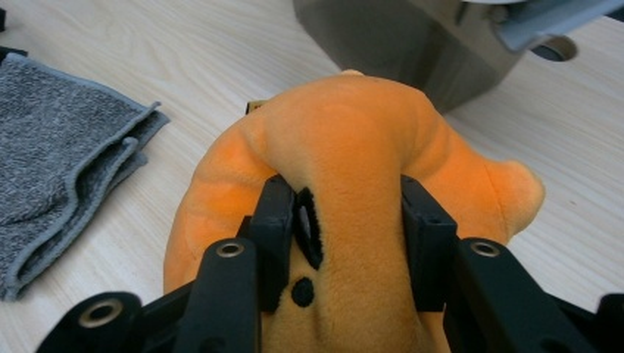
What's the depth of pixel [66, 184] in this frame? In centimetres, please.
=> 20.5
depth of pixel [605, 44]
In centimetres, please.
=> 31.9
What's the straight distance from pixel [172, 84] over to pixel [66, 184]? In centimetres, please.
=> 12.8
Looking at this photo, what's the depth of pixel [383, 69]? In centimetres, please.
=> 24.7
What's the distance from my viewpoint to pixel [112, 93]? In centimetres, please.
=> 25.7
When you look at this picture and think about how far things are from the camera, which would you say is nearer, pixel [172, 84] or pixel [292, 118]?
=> pixel [292, 118]
